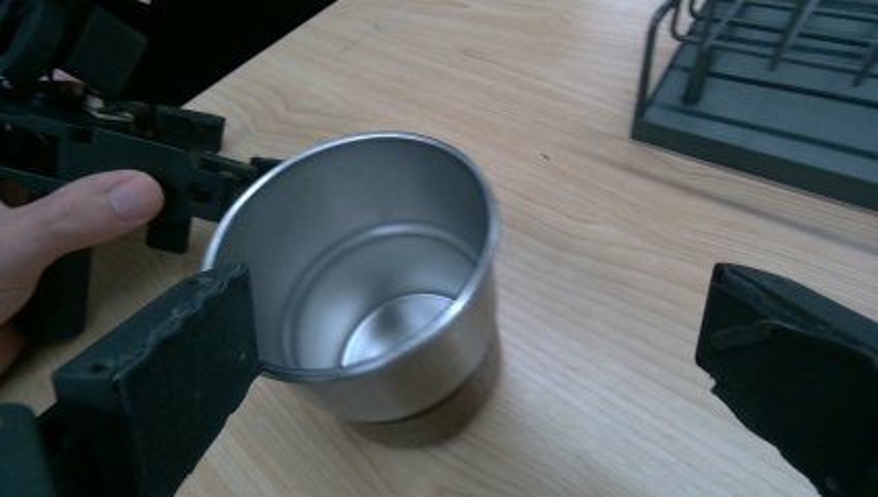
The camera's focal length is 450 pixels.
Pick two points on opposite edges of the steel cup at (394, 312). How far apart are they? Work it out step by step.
True span ~ 8.3 cm
Edges: (304, 154), (444, 399)
Span in the image = sqrt((444 - 304)**2 + (399 - 154)**2) = 282 px
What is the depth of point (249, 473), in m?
0.168
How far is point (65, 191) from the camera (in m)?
0.164
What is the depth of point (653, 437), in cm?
14.9
